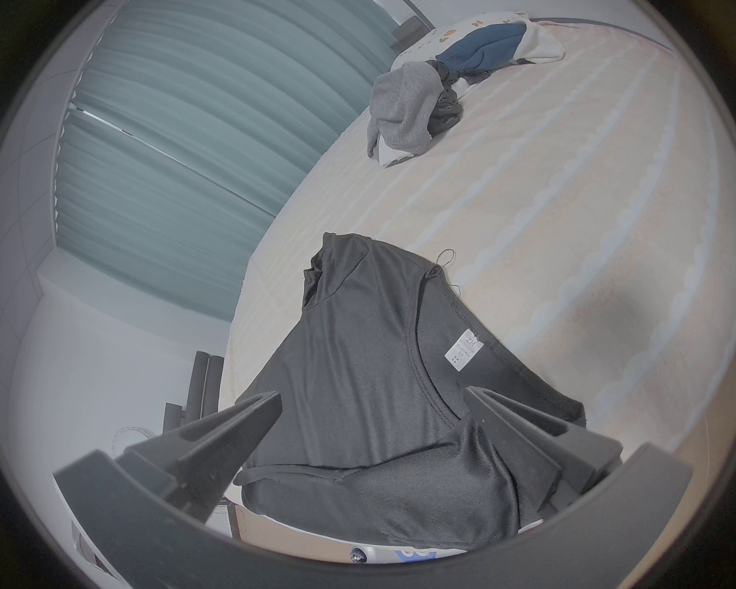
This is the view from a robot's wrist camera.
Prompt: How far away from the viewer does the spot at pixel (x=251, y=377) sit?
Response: 49.0 centimetres.

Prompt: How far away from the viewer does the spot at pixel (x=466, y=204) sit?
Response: 20.8 centimetres.

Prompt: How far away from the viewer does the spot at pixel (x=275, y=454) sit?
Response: 27.3 centimetres.

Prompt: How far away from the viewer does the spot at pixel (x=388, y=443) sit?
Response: 16.4 centimetres.

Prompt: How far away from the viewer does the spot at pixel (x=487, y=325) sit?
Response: 15.2 centimetres.

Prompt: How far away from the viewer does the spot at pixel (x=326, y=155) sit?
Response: 94.4 centimetres.

